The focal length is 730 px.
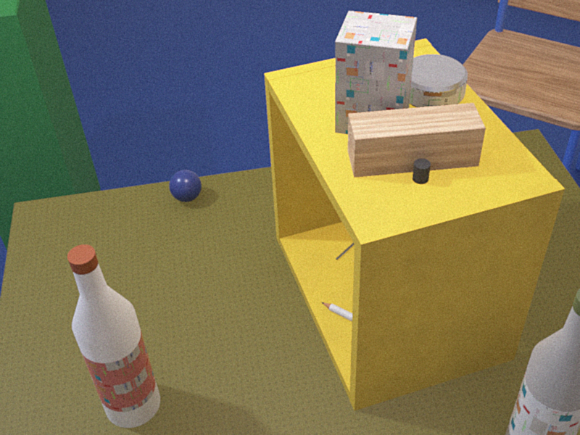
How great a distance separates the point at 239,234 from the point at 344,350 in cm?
30.5

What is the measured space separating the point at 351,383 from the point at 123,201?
57.4 cm

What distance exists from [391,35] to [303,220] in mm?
440

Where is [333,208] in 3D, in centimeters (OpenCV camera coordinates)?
(7.1, -1.5, 119.8)

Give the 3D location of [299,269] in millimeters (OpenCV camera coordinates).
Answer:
(15, 82, 1154)

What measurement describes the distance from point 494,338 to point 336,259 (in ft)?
0.943

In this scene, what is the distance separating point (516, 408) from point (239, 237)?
0.542 metres

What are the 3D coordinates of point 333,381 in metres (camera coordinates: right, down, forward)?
(0.060, 0.230, 1.023)

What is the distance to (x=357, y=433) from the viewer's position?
963mm

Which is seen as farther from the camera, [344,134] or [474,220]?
[344,134]

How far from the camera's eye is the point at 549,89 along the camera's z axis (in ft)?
7.345

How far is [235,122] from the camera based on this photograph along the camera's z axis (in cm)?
294.9

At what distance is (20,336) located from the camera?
1.102m

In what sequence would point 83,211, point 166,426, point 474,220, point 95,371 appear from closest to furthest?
point 474,220 < point 95,371 < point 166,426 < point 83,211

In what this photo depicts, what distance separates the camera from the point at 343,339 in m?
1.052

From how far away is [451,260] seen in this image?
83.2 centimetres

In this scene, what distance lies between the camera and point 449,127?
810mm

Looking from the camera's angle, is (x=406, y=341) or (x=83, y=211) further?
(x=83, y=211)

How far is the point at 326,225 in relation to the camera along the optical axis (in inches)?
48.05

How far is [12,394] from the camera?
1028mm

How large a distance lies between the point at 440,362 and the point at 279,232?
0.352 metres

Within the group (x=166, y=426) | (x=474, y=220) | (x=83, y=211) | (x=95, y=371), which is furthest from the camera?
(x=83, y=211)

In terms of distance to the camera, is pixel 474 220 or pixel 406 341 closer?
pixel 474 220
